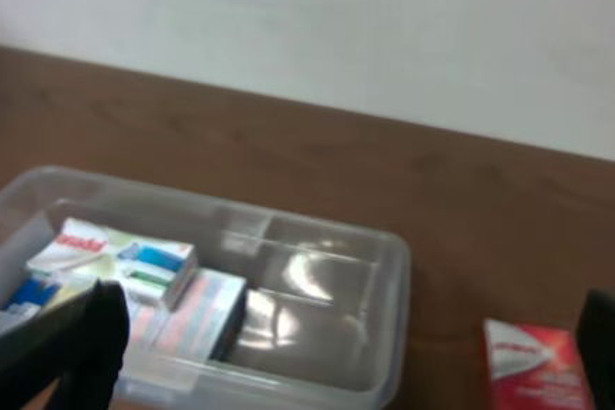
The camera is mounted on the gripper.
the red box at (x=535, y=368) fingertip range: 31.9 centimeters
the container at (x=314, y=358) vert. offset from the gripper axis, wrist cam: 23.3 centimeters down
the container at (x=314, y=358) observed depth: 37.0 centimeters
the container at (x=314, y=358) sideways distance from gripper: 3.2 centimeters to the left
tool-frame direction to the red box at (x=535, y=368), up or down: down
